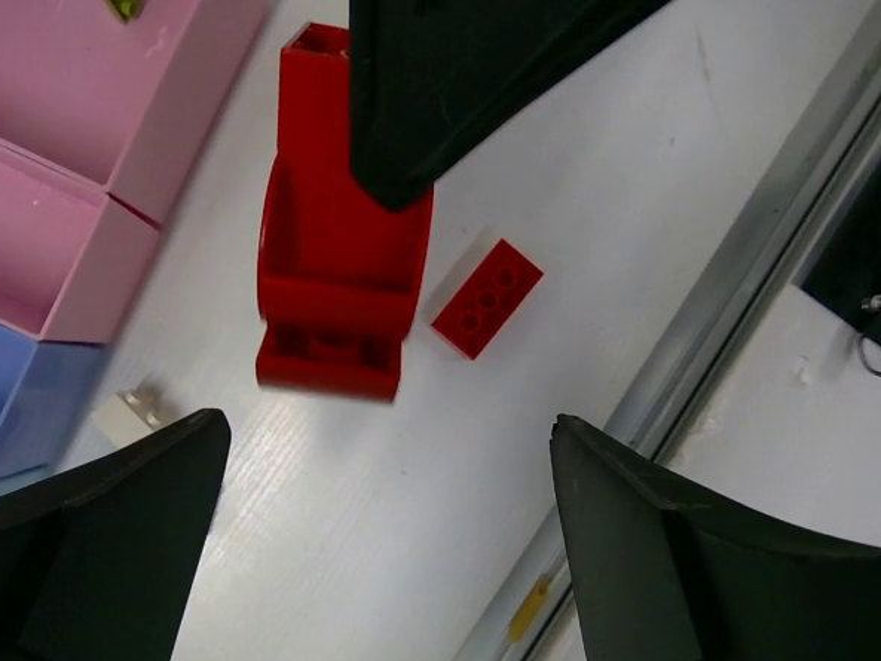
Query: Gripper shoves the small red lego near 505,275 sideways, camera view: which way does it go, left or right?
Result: right
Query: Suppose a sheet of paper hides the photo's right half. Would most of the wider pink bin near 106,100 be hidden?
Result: no
